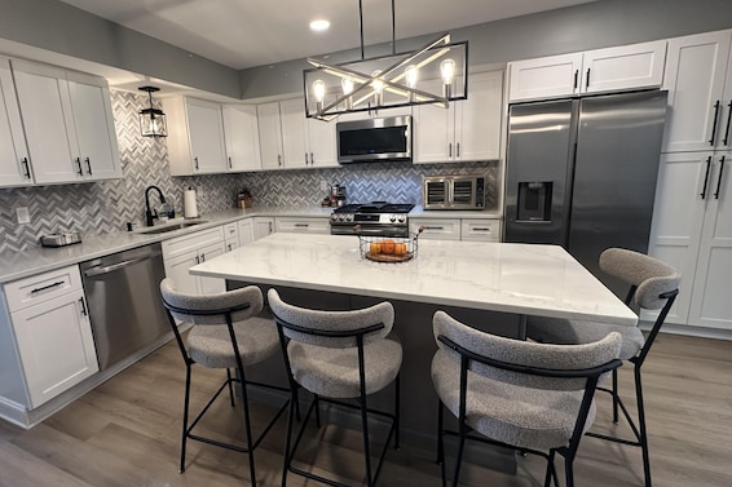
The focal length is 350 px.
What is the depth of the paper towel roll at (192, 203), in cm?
378.9
